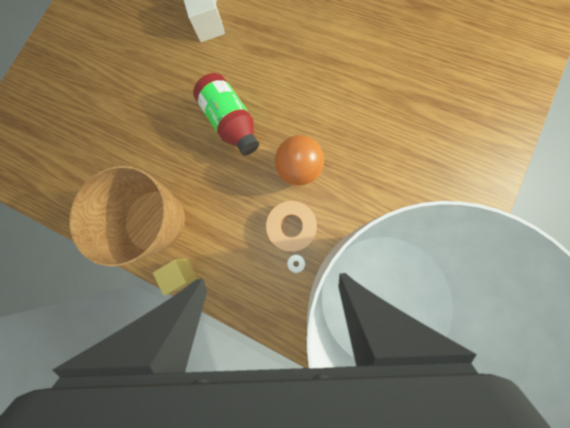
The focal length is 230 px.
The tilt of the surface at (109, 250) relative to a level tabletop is 79 degrees.
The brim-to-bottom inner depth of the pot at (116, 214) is 2.8 inches.
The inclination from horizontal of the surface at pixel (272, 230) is 0 degrees.
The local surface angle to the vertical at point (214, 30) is 0 degrees.
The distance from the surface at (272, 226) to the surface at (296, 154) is 4.0 inches.
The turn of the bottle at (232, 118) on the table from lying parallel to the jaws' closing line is 59 degrees.
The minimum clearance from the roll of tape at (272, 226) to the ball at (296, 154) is 0.9 inches.
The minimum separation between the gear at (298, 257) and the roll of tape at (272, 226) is 0.2 inches.
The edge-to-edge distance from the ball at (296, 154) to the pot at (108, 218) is 5.6 inches.
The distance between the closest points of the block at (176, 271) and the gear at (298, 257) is 5.3 inches.
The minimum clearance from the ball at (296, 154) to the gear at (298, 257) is 3.7 inches.
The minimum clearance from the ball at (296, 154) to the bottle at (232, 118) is 1.2 inches.
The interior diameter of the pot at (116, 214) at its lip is 4.6 inches.
